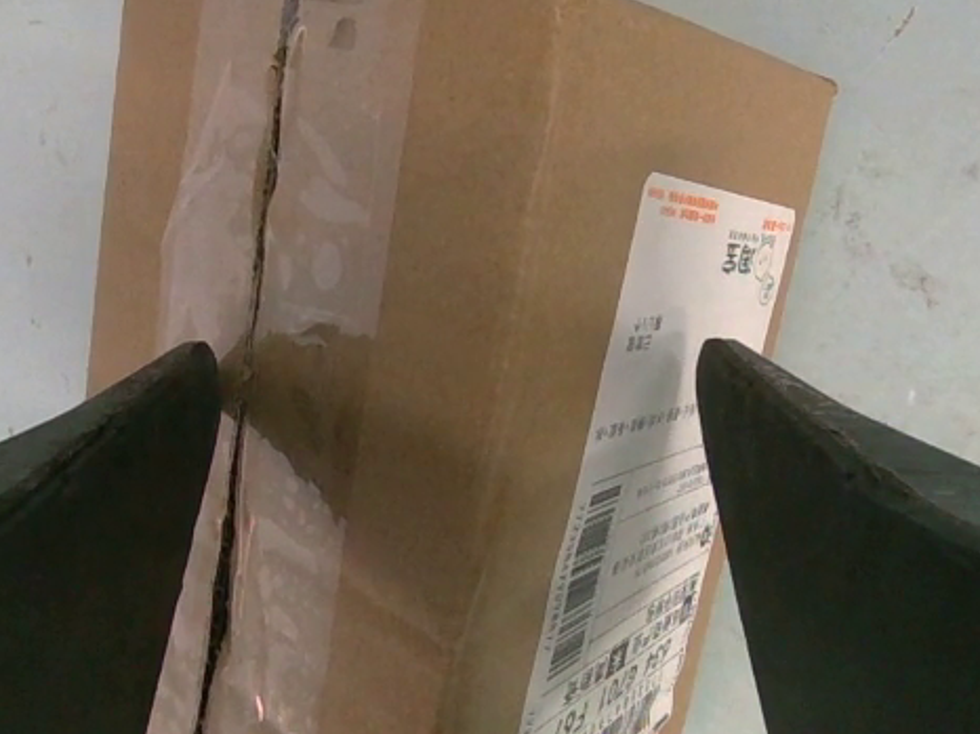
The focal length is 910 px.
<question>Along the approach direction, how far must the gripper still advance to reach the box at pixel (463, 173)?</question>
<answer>0.7 cm</answer>
